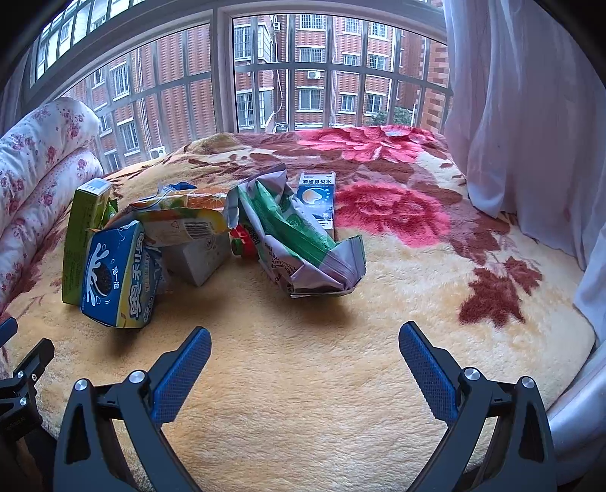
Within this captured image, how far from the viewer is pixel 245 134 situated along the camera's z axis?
532mm

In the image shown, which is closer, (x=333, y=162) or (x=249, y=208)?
(x=249, y=208)

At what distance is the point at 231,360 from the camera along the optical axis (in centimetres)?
15.2

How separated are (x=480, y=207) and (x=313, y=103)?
56.2 cm

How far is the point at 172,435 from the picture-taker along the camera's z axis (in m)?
0.10

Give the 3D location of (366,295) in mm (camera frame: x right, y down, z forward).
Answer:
(58, 31, 216)

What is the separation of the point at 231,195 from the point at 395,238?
0.697 ft

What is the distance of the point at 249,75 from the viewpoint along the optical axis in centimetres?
51.7

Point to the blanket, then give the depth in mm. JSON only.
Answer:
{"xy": [303, 397], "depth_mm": 134}

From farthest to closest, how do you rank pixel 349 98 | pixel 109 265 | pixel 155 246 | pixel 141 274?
pixel 349 98
pixel 155 246
pixel 141 274
pixel 109 265

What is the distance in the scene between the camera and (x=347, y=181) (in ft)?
1.29

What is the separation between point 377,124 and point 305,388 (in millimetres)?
787

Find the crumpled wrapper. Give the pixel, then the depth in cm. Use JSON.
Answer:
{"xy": [303, 245], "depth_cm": 18.4}

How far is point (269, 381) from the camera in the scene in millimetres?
142

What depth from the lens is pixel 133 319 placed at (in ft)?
0.49

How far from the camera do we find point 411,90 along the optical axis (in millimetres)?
559

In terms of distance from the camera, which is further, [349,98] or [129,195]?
[349,98]

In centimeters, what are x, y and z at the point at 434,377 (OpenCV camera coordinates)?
(4.9, 4.3, 7.0)

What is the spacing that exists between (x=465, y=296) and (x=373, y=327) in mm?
112
